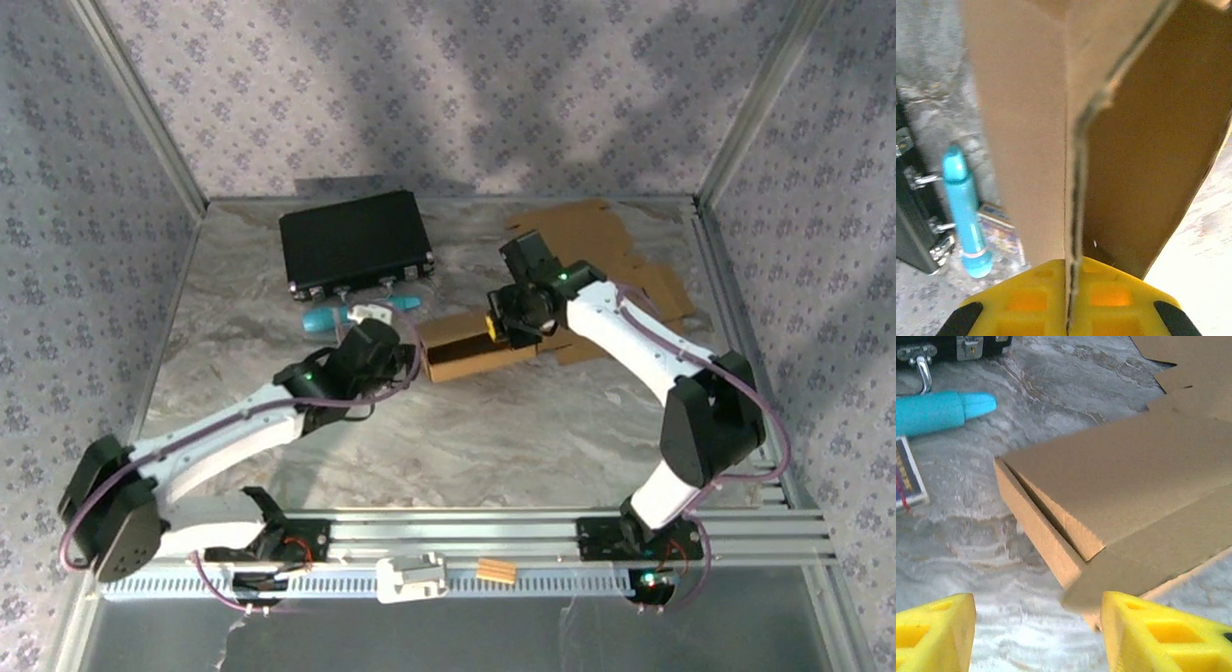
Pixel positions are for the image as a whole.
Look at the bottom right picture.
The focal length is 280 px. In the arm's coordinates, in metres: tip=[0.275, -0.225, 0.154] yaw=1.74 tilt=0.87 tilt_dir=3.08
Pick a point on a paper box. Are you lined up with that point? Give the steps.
Paper box: pixel (1134, 469)
Spot straight below the gripper: (992, 613)
Error right in the picture ~ 0.082 m
Error up in the picture ~ 0.090 m
Picture right, in the arm's axes = (cos(yaw), sin(yaw)) = (cos(1.74), sin(1.74)) = (-0.168, 0.986)
Picture up, in the arm's axes = (-sin(yaw), cos(yaw)) = (-0.986, -0.168)
Move = error right * picture right + error up * picture up = 0.082 * (-0.168, 0.986) + 0.090 * (-0.986, -0.168) = (-0.103, 0.066) m
Goal = tip + move = (0.275, -0.225) + (-0.103, 0.066) = (0.172, -0.159) m
Length of the move = sqrt((-0.103)**2 + 0.066**2) = 0.122 m
Lined up (within 0.02 m)? 0.122 >= 0.02, so no
